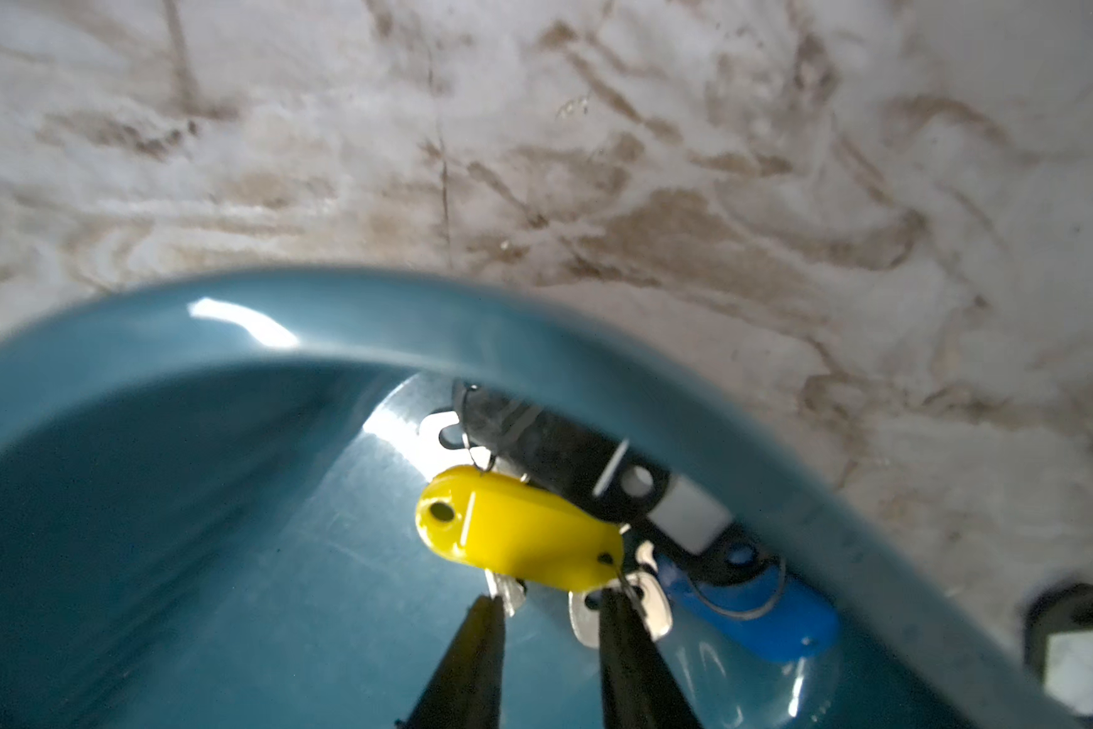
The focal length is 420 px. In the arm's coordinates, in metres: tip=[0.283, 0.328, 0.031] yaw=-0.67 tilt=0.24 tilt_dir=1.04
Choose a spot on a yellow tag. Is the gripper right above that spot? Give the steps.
Yellow tag: pixel (519, 528)
Spot straight below the gripper: (556, 598)
Gap right in the picture ≈ -0.008 m
Gap up in the picture ≈ 0.018 m
Picture right, in the arm's axes = (cos(yaw), sin(yaw)) = (cos(-0.67), sin(-0.67)) = (0.784, -0.621)
Picture up, in the arm's axes = (-sin(yaw), cos(yaw)) = (0.621, 0.784)
Move = gap right · picture right + gap up · picture up = -0.008 · (0.784, -0.621) + 0.018 · (0.621, 0.784) = (0.005, 0.019) m
Target = tip + move = (0.283, 0.328) + (0.005, 0.019) = (0.288, 0.347) m
Length of the move = √(0.005² + 0.019²) = 0.01965 m
Lined up (within 0.02 m)? 0.01965 < 0.02, so yes
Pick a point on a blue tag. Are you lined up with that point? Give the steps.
Blue tag: pixel (791, 626)
Spot straight below the gripper: (556, 598)
Gap right in the picture ≈ 0.056 m
Gap up in the picture ≈ -0.005 m
Picture right, in the arm's axes = (cos(yaw), sin(yaw)) = (cos(-0.67), sin(-0.67)) = (0.784, -0.621)
Picture up, in the arm's axes = (-sin(yaw), cos(yaw)) = (0.621, 0.784)
Move = gap right · picture right + gap up · picture up = 0.056 · (0.784, -0.621) + (-0.005) · (0.621, 0.784) = (0.041, -0.039) m
Target = tip + move = (0.283, 0.328) + (0.041, -0.039) = (0.324, 0.289) m
Length of the move = √(0.041² + (-0.039)²) = 0.057 m
Lined up (within 0.02 m)? 0.057 ≥ 0.02, so no
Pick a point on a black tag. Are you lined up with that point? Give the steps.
Black tag: pixel (546, 443)
Spot straight below the gripper: (556, 598)
Gap right in the picture ≈ -0.002 m
Gap up in the picture ≈ 0.038 m
Picture right, in the arm's axes = (cos(yaw), sin(yaw)) = (cos(-0.67), sin(-0.67)) = (0.784, -0.621)
Picture up, in the arm's axes = (-sin(yaw), cos(yaw)) = (0.621, 0.784)
Move = gap right · picture right + gap up · picture up = -0.002 · (0.784, -0.621) + 0.038 · (0.621, 0.784) = (0.022, 0.031) m
Target = tip + move = (0.283, 0.328) + (0.022, 0.031) = (0.305, 0.359) m
Length of the move = √(0.022² + 0.031²) = 0.038 m
Lined up (within 0.02 m)? 0.038 ≥ 0.02, so no
